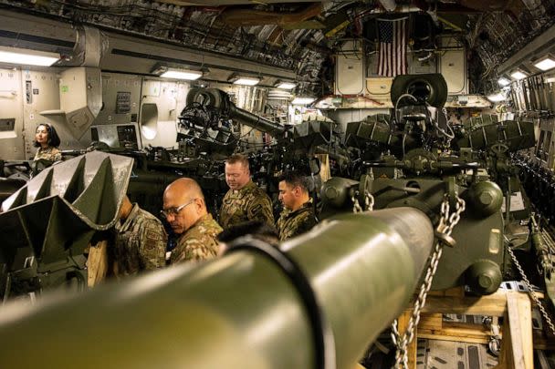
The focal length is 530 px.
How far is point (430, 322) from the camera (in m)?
4.92
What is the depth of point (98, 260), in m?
3.89
